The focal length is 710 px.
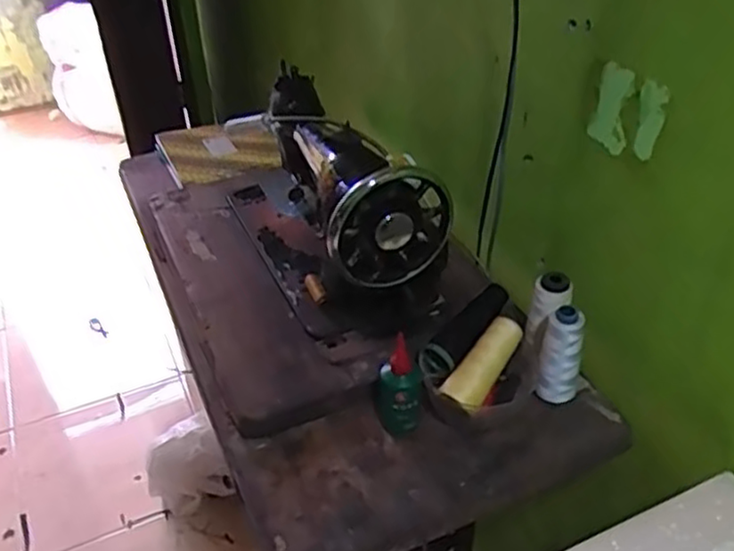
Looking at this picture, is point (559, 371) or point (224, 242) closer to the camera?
point (559, 371)

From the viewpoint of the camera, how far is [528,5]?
2.475ft

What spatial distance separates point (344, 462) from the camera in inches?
28.47

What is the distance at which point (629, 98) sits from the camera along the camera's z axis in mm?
679

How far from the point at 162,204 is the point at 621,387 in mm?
705

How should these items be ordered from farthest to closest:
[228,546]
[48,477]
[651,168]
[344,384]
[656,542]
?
[48,477] → [228,546] → [344,384] → [651,168] → [656,542]

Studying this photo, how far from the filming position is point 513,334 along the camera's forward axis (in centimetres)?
75.8

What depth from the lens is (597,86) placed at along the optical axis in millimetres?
736

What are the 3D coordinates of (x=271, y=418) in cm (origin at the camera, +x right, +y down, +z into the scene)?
(-10.0, 14.9, 74.7)

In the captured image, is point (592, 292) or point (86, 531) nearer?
point (592, 292)

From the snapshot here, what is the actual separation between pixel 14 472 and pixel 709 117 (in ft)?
5.396

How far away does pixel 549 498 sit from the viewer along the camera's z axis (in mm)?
1050

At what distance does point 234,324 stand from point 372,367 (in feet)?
0.594

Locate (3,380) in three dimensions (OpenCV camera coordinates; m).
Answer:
(-1.146, 0.330, 2.282)

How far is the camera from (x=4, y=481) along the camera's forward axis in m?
1.637

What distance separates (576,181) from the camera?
80.5 centimetres

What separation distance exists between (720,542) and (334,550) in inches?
13.22

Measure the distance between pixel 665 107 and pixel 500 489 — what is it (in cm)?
39.6

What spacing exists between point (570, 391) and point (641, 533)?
184mm

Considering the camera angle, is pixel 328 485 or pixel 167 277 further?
pixel 167 277

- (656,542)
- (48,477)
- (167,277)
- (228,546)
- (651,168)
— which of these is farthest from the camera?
(48,477)

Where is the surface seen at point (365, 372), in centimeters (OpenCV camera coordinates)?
(-0.1, 10.7, 78.7)

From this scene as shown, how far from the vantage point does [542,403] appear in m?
0.754
